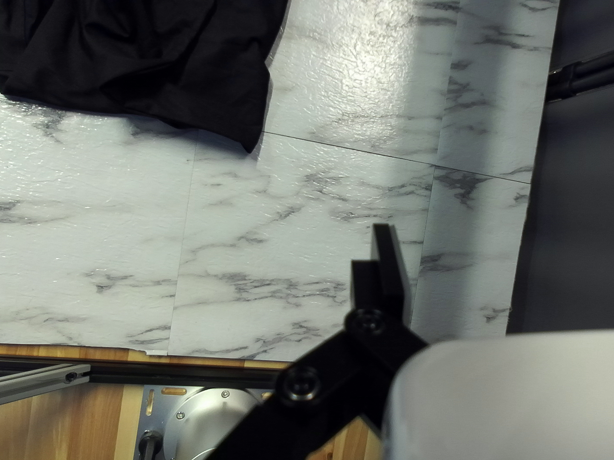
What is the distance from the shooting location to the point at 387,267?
11.9 centimetres

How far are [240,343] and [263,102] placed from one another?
29.1 cm

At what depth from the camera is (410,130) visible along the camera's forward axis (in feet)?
1.91

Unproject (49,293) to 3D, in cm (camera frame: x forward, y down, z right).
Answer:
(50.0, 6.9, -27.8)

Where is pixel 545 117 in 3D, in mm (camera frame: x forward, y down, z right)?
(638, -164, 348)

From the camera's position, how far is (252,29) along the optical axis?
50.6 centimetres

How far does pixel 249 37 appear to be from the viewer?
504 mm

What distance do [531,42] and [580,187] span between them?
0.703 feet

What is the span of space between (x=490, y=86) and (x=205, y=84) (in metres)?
0.38

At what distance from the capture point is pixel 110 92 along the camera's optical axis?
484 mm

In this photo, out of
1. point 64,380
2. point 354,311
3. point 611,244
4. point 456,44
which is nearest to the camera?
point 354,311

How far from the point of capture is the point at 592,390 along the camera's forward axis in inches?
2.62

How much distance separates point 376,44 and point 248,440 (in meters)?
0.56

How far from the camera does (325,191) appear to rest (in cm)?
56.2

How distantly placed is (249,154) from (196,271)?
0.497ft

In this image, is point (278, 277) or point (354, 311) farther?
point (278, 277)

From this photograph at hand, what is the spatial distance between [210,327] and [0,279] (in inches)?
8.79

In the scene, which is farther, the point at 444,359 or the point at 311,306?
the point at 311,306

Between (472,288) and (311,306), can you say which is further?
(472,288)

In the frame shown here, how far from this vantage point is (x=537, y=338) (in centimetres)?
7.7

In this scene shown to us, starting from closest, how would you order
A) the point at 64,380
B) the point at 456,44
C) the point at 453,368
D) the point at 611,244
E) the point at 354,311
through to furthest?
the point at 453,368 < the point at 354,311 < the point at 64,380 < the point at 611,244 < the point at 456,44

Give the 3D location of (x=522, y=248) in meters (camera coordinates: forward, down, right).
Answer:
(0.649, 0.028, 0.319)

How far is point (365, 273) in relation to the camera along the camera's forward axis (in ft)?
0.43
